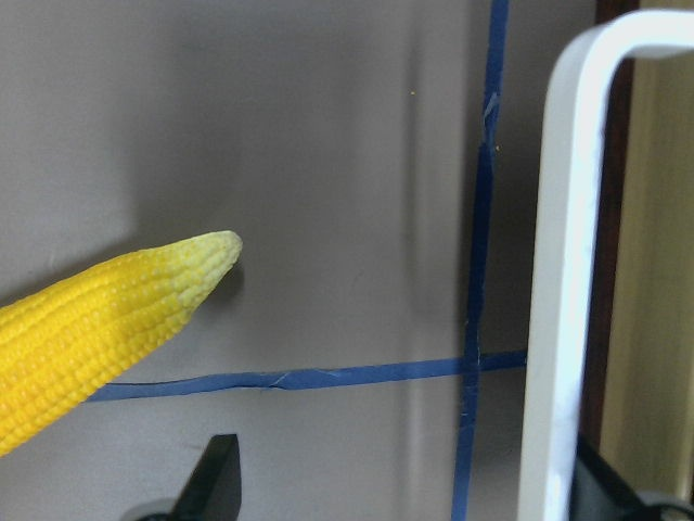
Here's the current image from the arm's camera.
If the items were numbered upward starting from the bottom of the picture, which of the white curved bar near 644,33 or the corn near 73,335 gets the smaller number?
Answer: the corn
Hauling the white curved bar near 644,33 over to the corn near 73,335, which side of the white curved bar near 644,33 is the leading side, left or right?
Answer: left
